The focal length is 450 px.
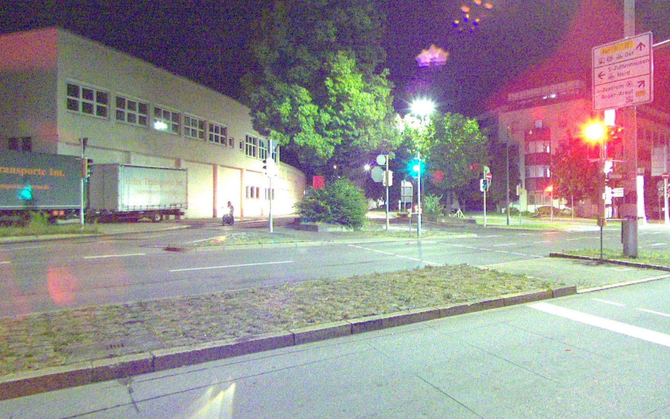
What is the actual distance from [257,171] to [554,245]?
4252 cm

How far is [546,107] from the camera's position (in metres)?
66.6

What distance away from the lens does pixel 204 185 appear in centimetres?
4266

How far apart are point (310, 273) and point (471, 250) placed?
6.56 meters

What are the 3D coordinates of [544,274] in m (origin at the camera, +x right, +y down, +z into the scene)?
(4.24, 1.26, 9.07)

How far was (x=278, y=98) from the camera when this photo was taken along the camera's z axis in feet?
80.1

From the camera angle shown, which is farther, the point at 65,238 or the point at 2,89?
the point at 2,89

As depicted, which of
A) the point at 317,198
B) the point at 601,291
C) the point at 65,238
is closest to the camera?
the point at 601,291

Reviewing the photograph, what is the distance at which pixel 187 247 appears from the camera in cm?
1330

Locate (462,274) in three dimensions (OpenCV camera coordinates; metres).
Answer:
(2.26, 1.10, 7.99)

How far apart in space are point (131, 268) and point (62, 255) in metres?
3.25

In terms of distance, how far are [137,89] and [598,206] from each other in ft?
209

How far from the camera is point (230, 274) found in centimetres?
875

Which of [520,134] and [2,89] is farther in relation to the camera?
[520,134]

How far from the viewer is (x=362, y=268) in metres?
9.81

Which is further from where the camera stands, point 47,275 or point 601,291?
point 47,275

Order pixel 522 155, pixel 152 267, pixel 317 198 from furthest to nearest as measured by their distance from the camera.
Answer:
pixel 522 155, pixel 317 198, pixel 152 267

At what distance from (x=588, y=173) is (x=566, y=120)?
27.7 ft

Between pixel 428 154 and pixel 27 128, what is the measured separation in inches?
1154

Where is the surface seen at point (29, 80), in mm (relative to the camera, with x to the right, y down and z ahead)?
(-18995, -7696, 28551)

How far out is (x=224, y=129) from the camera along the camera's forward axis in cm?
4541

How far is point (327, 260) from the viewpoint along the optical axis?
1104 cm

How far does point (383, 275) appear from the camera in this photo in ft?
25.9
